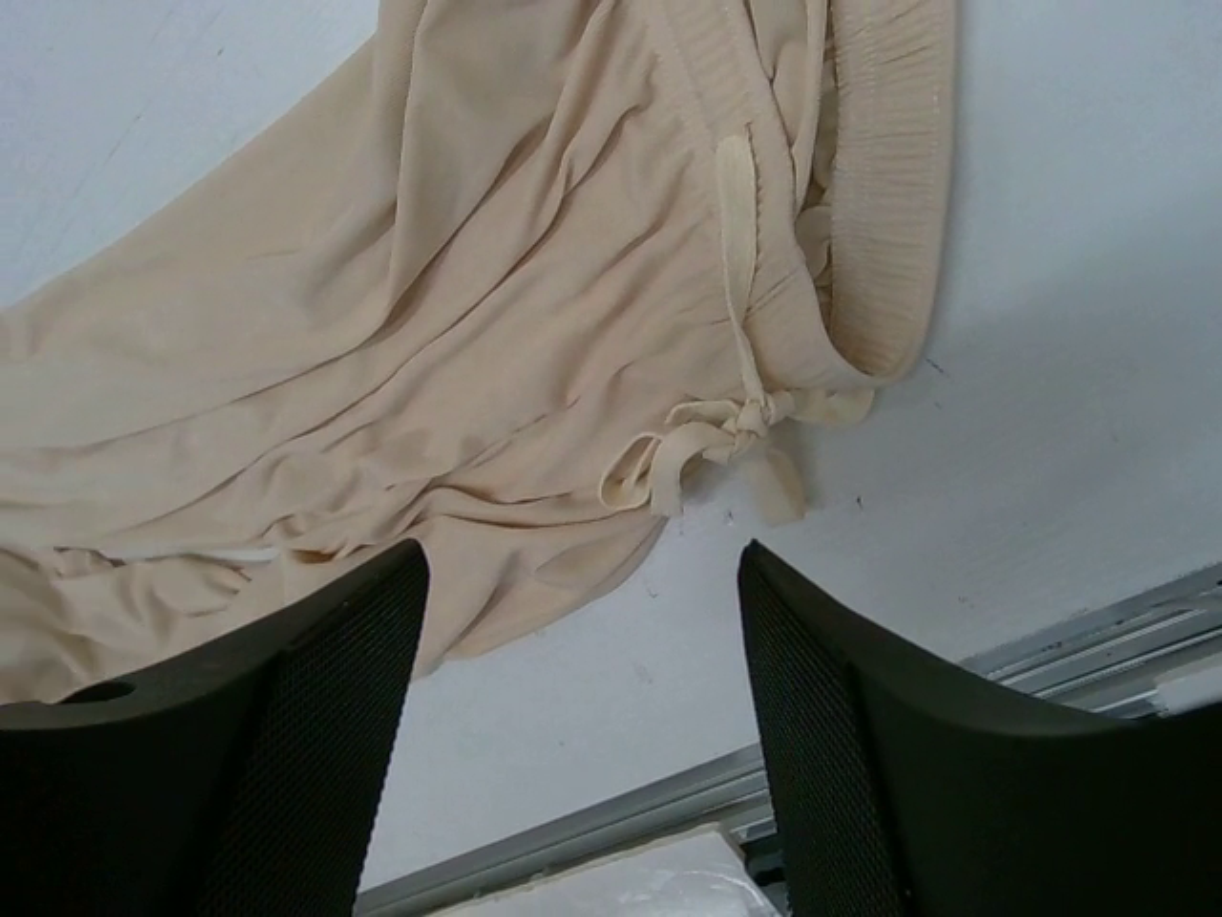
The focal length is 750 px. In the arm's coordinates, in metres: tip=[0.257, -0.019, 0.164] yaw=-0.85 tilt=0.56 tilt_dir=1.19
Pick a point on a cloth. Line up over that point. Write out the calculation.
Cloth: pixel (537, 266)
Spot straight below the gripper: (704, 371)
Offset right in the image ≈ -0.066 m
Offset up in the image ≈ 0.035 m
Image right, in the arm's axes = (cos(yaw), sin(yaw)) = (cos(-0.85), sin(-0.85)) = (0.660, -0.751)
Image up, in the arm's axes = (-sin(yaw), cos(yaw)) = (0.751, 0.660)
Move = offset right × image right + offset up × image up = -0.066 × (0.660, -0.751) + 0.035 × (0.751, 0.660) = (-0.017, 0.073) m
Goal = tip + move = (0.257, -0.019) + (-0.017, 0.073) = (0.240, 0.054) m
Distance to move = √((-0.017)² + 0.073²) = 0.075 m
Lined up to begin with (within 0.02 m)? 0.075 ≥ 0.02, so no
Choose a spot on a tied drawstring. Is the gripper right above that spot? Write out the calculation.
Tied drawstring: pixel (715, 430)
Spot straight below the gripper: (704, 371)
Offset right in the image ≈ 0.010 m
Offset up in the image ≈ -0.011 m
Image right, in the arm's axes = (cos(yaw), sin(yaw)) = (cos(-0.85), sin(-0.85)) = (0.660, -0.751)
Image up, in the arm's axes = (-sin(yaw), cos(yaw)) = (0.751, 0.660)
Move = offset right × image right + offset up × image up = 0.010 × (0.660, -0.751) + (-0.011) × (0.751, 0.660) = (-0.002, -0.015) m
Goal = tip + move = (0.257, -0.019) + (-0.002, -0.015) = (0.255, -0.034) m
Distance to move = √((-0.002)² + (-0.015)²) = 0.015 m
Lined up (within 0.02 m)? 0.015 < 0.02, so yes
